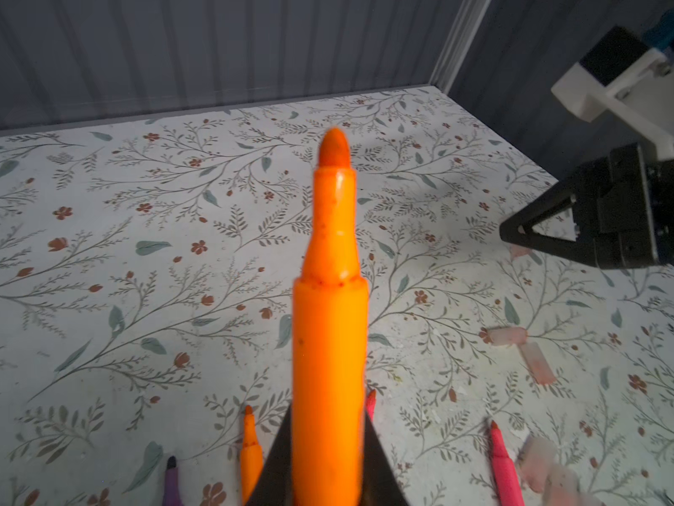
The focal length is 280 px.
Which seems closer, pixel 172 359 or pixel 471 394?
pixel 172 359

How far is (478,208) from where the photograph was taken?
1.417 feet

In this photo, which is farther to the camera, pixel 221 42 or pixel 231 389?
pixel 221 42

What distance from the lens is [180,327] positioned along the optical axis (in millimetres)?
242

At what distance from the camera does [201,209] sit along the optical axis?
0.321 m

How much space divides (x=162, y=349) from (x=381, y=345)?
19.2 cm

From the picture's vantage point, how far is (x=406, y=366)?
0.268 metres

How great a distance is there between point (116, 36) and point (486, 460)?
0.594 metres

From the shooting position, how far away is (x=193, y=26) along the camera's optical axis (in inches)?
15.30

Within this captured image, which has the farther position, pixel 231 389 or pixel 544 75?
pixel 544 75

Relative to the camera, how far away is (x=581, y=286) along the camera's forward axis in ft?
1.248

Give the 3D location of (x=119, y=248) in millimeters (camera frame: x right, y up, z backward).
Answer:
(-216, 4, -271)

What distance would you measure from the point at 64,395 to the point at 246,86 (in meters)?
0.469

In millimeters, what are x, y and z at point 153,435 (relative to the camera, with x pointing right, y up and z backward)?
(-131, -121, -196)

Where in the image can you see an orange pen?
(330,307)

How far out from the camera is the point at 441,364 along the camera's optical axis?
27.7cm

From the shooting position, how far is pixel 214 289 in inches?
10.60

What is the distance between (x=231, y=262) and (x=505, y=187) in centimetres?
44.6
